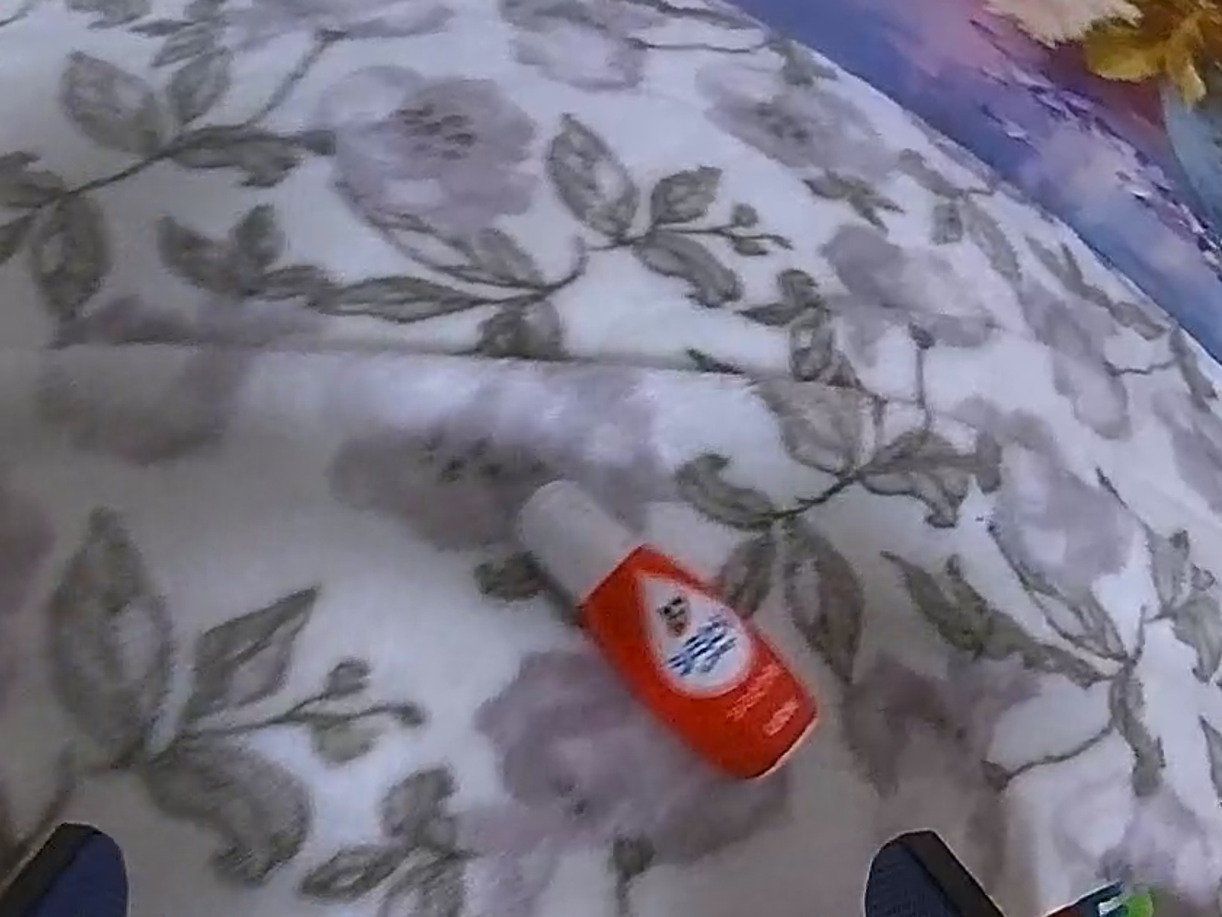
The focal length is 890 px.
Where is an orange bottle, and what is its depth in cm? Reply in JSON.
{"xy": [679, 645], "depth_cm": 17.3}
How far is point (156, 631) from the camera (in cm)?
17.0
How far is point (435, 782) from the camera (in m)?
0.17
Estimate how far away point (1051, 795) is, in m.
0.20
